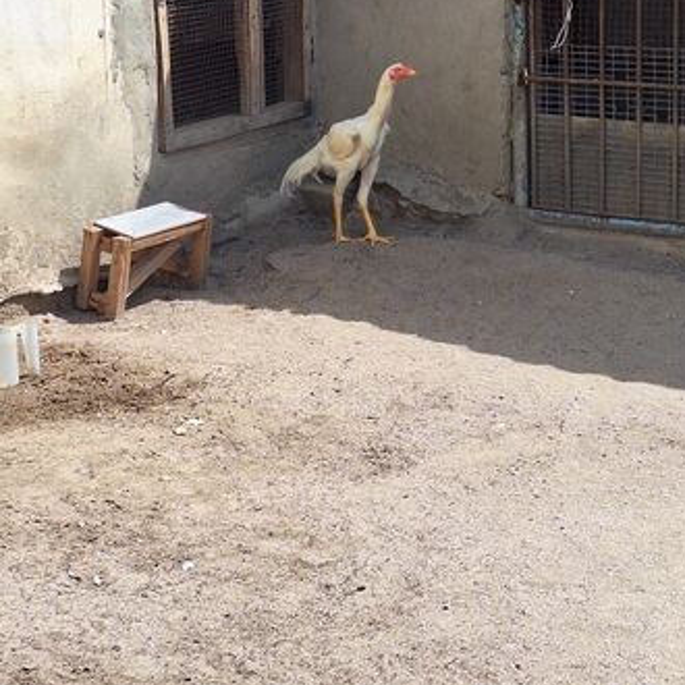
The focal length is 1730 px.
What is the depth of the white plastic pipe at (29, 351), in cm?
723.6
